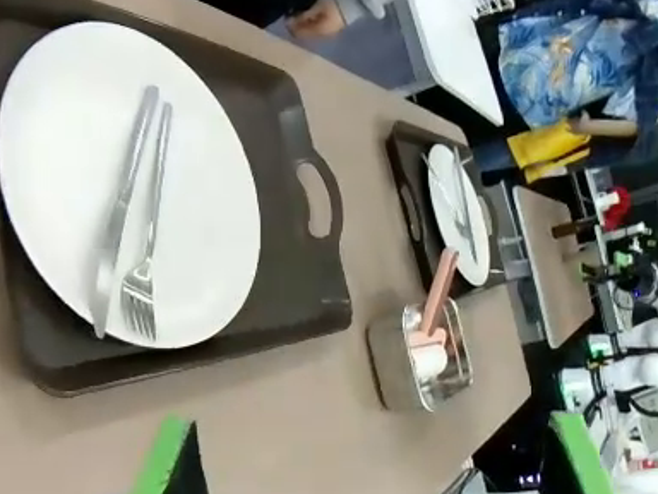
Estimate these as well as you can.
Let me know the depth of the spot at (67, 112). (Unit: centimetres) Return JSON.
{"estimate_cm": 41.3}

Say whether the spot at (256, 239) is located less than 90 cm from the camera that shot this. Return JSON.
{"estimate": true}

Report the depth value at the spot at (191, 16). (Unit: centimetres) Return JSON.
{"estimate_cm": 58.8}

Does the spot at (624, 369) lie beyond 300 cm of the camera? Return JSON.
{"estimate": false}

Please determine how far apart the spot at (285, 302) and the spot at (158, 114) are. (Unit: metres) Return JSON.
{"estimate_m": 0.217}

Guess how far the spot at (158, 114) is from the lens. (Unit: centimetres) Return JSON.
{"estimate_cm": 49.7}

